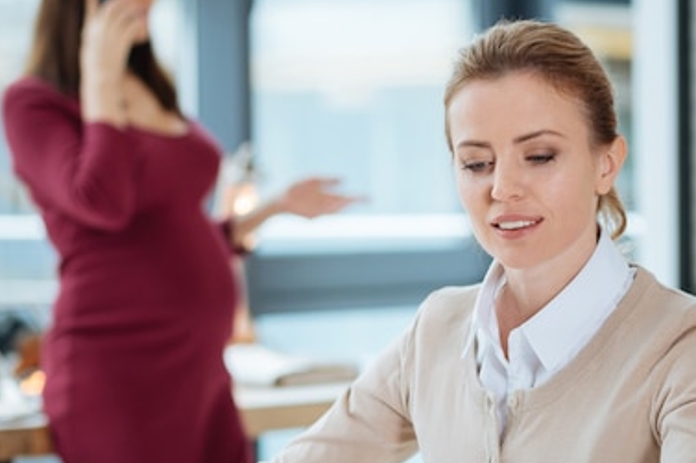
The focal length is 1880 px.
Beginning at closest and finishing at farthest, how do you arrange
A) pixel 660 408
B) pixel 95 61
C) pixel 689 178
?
pixel 660 408
pixel 95 61
pixel 689 178

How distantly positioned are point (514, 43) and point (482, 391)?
0.40 m

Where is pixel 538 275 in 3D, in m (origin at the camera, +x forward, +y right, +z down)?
(2.16, 0.22, 0.05)

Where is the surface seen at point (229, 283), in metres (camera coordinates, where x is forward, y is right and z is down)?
(3.62, -0.23, 0.10)

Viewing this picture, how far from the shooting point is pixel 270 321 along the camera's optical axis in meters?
5.40

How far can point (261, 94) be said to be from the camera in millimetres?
5452

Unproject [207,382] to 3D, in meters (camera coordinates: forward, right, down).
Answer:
(3.54, -0.26, 0.28)

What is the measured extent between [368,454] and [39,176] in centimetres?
134

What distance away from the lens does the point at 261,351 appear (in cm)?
425

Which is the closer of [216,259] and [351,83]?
[216,259]

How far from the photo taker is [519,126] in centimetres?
212

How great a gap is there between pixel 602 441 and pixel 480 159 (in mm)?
354

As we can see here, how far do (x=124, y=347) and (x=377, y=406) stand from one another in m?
1.25

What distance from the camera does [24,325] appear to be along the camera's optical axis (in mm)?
3992

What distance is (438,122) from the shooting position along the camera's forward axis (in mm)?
5916

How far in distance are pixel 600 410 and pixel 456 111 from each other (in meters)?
0.40

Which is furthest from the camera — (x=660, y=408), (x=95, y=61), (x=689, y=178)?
(x=689, y=178)

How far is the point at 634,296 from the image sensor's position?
82.8 inches

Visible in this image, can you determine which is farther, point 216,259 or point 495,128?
point 216,259

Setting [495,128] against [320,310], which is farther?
[320,310]

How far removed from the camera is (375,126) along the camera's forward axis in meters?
5.76

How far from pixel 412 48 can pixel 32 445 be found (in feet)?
8.95

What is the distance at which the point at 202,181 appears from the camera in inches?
141
